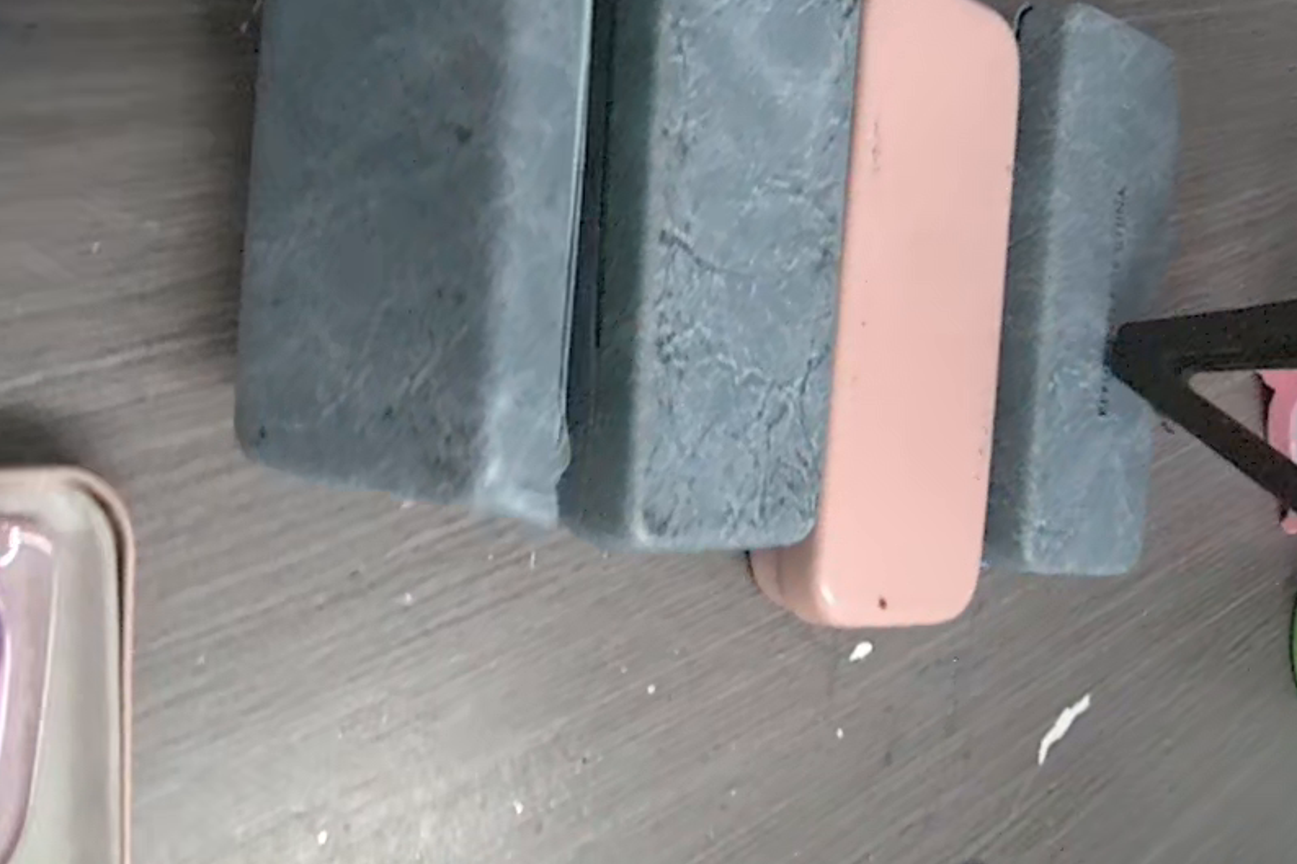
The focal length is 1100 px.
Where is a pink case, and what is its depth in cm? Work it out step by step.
Position in the image: (892, 554)
Edge pixels: (852, 626), (979, 3)
Size in the image = √((979 - 852)² + (626 - 3)²) = 636 px
Physical size ≈ 16.3 cm
Depth = focal length · physical size / size in the image = 1100 · 16.3 / 636 = 28.2 cm
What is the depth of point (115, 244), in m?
0.212
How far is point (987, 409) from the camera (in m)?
0.310
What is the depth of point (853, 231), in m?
0.279
